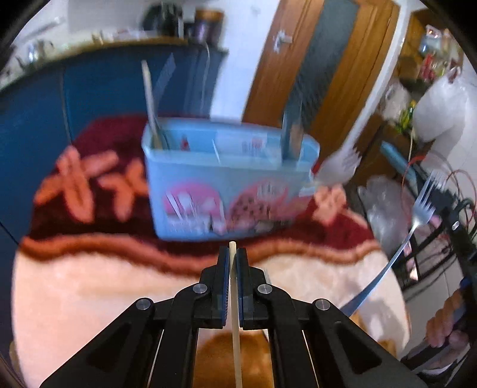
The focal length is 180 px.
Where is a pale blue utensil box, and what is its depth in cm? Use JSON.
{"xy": [229, 190], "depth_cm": 15.7}
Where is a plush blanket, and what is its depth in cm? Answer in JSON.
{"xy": [89, 286], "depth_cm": 12.6}
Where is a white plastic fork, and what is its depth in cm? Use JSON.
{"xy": [340, 167], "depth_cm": 18.1}
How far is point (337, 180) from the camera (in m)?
0.19
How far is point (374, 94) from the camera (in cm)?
89.9
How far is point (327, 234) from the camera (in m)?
0.25
